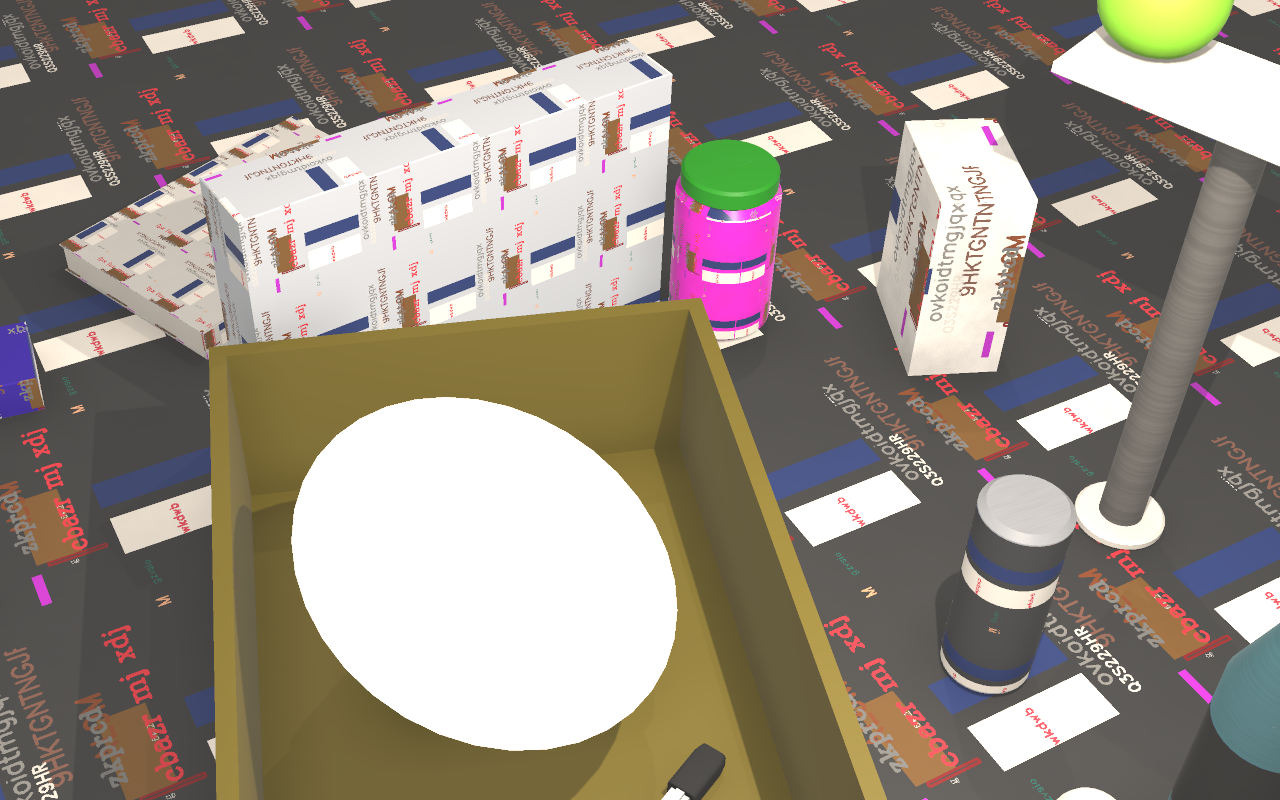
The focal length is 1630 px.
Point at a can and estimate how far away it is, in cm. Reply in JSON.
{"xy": [1006, 582], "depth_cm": 87.7}
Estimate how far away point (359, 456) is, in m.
0.849
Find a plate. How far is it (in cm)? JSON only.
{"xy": [484, 573], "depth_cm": 85.2}
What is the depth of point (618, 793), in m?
0.882
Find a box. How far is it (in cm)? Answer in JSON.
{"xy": [455, 208], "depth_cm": 101.7}
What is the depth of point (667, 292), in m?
1.212
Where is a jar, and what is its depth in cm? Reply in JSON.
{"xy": [726, 234], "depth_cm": 110.3}
